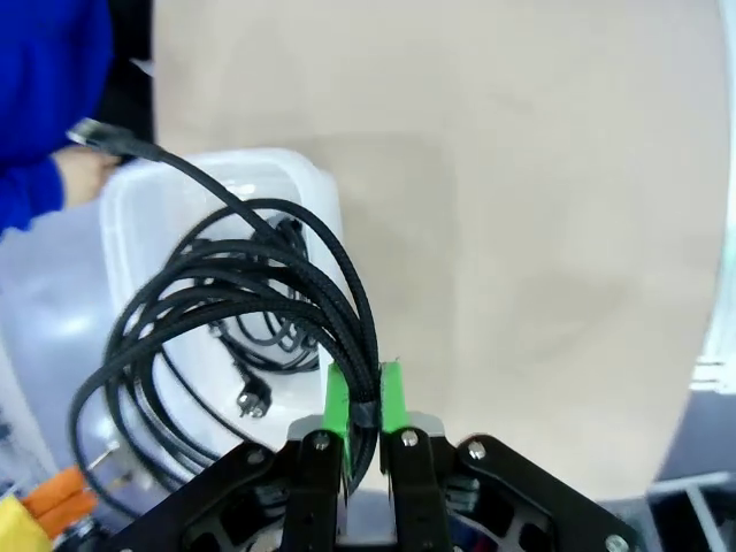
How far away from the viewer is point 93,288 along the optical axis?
1.69 meters

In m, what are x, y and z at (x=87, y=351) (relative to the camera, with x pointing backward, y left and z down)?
(-1.841, 1.465, 0.357)

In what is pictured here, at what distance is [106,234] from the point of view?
320 mm

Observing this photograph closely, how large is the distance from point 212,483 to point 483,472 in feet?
0.22

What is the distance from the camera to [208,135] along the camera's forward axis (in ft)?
1.29

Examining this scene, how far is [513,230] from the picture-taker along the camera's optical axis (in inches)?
13.94

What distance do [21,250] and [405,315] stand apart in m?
2.43

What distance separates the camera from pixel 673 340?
345mm

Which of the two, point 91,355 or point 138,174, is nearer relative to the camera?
point 138,174

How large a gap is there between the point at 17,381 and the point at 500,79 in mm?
3284

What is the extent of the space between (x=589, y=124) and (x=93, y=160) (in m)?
0.62

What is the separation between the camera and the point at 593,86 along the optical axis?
29.5 centimetres

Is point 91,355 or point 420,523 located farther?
point 91,355

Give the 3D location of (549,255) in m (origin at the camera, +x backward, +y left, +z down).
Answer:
(-0.353, -0.165, -0.025)

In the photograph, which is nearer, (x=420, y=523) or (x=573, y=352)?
(x=420, y=523)

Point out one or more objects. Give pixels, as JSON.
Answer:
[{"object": "coiled cable", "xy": [220, 299]}]

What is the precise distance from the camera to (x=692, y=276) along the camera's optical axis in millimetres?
321

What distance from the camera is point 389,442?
105 millimetres
